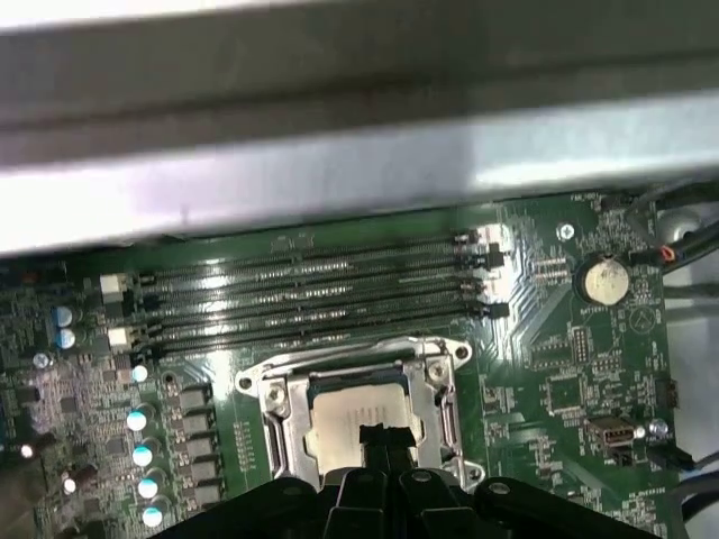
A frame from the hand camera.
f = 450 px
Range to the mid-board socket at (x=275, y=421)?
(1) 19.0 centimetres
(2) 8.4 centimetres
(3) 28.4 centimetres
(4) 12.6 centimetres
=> 1
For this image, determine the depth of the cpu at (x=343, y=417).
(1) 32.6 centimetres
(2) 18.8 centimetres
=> 2
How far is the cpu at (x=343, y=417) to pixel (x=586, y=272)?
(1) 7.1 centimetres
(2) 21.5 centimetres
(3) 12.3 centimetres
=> 3
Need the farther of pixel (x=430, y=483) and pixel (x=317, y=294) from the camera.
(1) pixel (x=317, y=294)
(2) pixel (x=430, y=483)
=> 1
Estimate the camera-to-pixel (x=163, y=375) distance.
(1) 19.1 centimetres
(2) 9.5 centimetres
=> 1
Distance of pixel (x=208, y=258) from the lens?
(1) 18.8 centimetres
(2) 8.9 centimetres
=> 1
